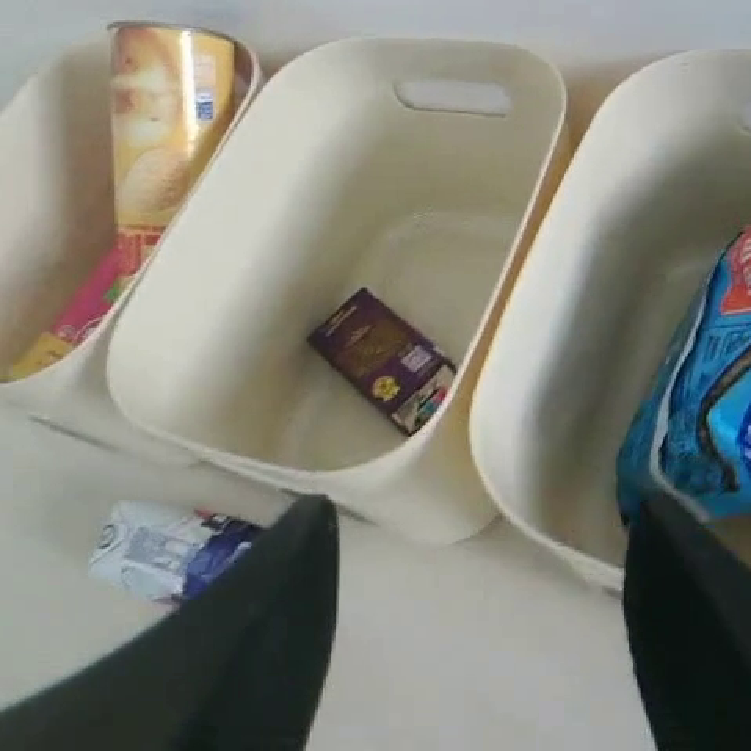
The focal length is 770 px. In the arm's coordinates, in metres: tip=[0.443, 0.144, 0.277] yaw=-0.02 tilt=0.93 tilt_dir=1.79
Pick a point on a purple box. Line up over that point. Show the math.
Purple box: pixel (375, 350)
Going straight down, the gripper lands at: (660, 718)
Offset right in the image ≈ -0.144 m
Offset up in the image ≈ 0.198 m
Image right, in the arm's axes = (cos(yaw), sin(yaw)) = (cos(-0.02), sin(-0.02)) = (1.000, -0.020)
Image up, in the arm's axes = (-sin(yaw), cos(yaw)) = (0.020, 1.000)
Move = offset right × image right + offset up × image up = -0.144 × (1.000, -0.020) + 0.198 × (0.020, 1.000) = (-0.140, 0.201) m
Target = tip + move = (0.443, 0.144) + (-0.140, 0.201) = (0.303, 0.345) m
Distance to move = √((-0.140)² + 0.201²) = 0.245 m
Lined up already (within 0.02 m)? 0.245 ≥ 0.02, so no
